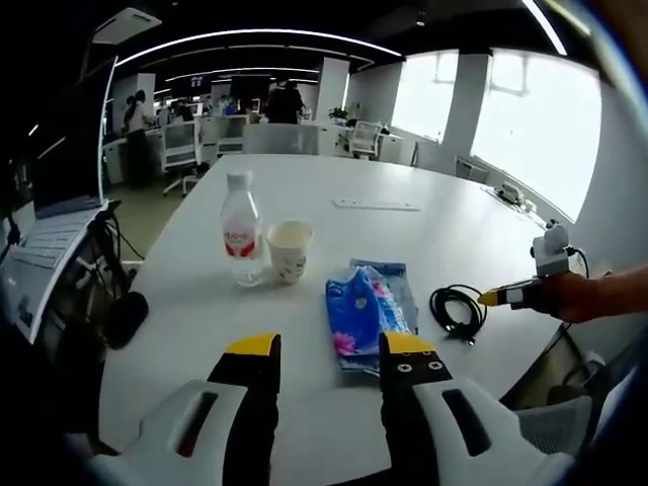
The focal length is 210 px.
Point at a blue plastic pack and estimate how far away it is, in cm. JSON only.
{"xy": [361, 314], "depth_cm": 27.0}
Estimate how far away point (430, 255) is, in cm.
44.6
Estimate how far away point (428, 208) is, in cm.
67.9
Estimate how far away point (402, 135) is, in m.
3.764
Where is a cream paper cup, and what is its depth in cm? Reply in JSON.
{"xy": [288, 250], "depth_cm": 28.0}
